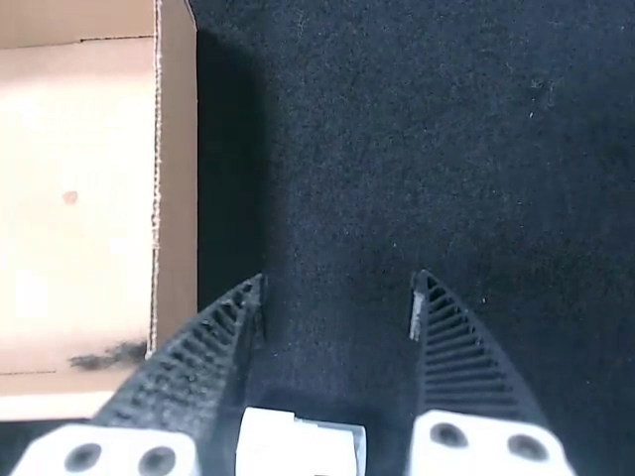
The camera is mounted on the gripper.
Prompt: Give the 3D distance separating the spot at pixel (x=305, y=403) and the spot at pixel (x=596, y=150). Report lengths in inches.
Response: 5.8 in

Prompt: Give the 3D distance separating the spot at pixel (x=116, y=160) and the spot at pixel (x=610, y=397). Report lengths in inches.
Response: 8.1 in

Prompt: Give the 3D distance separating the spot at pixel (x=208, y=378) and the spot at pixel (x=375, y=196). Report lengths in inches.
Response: 4.2 in

